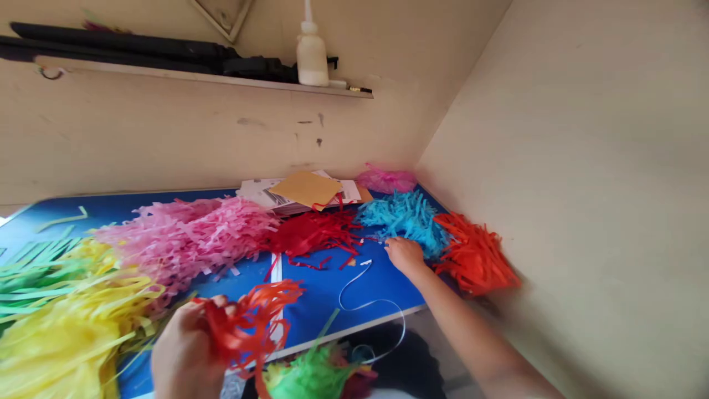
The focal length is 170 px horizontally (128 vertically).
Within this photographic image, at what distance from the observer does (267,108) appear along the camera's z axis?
43.1 cm

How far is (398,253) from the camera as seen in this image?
0.402 meters

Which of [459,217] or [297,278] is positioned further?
[459,217]

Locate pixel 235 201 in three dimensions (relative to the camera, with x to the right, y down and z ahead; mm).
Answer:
(-308, 8, 436)

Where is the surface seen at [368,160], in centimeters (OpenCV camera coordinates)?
(3.7, -20.7, 69.6)

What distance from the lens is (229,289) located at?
0.368m

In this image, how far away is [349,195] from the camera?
0.615 metres

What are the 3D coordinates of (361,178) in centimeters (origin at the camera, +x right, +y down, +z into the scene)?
(1.0, -11.6, 72.7)

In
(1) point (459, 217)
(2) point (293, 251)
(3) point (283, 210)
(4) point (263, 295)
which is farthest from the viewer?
(1) point (459, 217)

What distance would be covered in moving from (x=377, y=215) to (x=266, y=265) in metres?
0.330

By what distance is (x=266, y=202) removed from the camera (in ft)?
1.615

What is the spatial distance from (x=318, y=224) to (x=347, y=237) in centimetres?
9.5

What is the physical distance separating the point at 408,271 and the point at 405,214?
21.6 cm

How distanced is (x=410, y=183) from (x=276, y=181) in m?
0.519

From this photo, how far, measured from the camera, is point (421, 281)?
360 millimetres

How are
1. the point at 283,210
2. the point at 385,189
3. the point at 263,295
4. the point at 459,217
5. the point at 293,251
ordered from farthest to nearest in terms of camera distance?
the point at 385,189 > the point at 459,217 > the point at 283,210 > the point at 293,251 > the point at 263,295

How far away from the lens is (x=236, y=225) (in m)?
0.413

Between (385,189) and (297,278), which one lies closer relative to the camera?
(297,278)

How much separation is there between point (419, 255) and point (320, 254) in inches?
9.74

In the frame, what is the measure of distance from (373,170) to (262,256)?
18.92 inches

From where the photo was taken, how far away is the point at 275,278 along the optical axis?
0.397 m

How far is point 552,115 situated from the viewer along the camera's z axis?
63.5 centimetres

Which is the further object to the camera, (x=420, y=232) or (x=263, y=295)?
(x=420, y=232)
